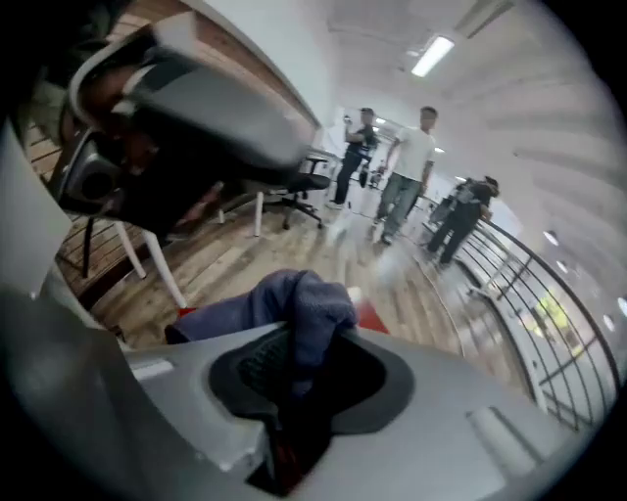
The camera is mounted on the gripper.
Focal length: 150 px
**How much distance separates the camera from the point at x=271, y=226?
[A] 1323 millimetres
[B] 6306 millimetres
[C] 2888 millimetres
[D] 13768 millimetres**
[A]

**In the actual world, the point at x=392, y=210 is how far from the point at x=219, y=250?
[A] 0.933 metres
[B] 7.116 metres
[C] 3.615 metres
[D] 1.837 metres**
[D]

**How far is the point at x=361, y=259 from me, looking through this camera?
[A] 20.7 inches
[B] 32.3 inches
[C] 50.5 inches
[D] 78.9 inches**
[C]

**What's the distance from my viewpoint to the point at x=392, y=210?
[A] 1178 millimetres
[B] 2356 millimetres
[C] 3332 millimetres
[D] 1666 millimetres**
[D]

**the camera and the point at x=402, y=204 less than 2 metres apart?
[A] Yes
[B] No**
[A]

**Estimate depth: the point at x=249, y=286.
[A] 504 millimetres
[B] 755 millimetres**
[B]

